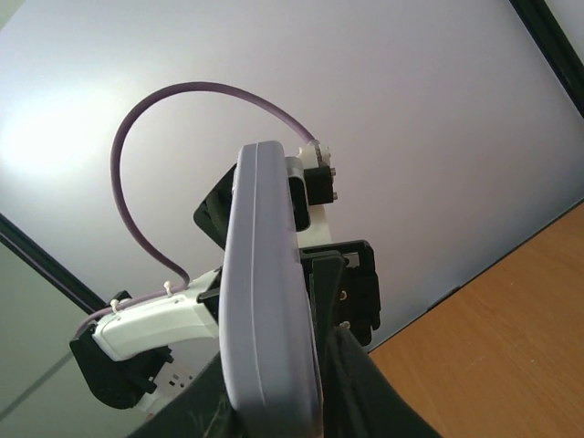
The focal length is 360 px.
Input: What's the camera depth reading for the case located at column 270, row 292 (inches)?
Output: 2.6
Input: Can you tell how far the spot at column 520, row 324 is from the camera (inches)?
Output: 21.8
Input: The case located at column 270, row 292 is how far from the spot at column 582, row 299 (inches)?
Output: 24.8
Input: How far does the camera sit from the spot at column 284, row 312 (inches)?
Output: 2.5
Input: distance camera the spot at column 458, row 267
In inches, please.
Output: 30.6
